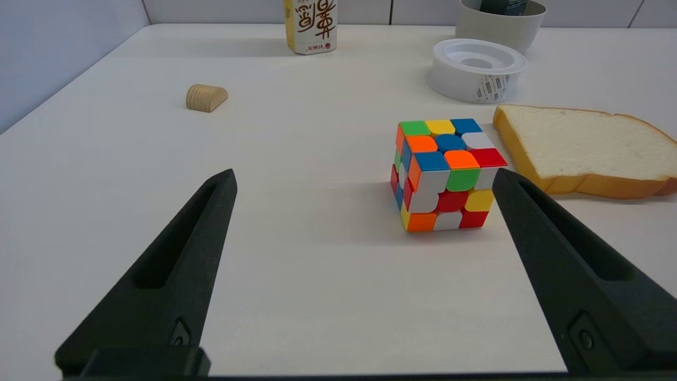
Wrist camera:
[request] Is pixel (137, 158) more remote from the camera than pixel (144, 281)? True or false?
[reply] true
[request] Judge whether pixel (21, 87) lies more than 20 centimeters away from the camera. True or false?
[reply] true
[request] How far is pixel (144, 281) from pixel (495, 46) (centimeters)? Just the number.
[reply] 44.3
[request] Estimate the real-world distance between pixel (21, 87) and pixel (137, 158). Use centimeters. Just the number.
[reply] 17.9
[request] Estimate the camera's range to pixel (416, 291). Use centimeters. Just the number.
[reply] 20.2
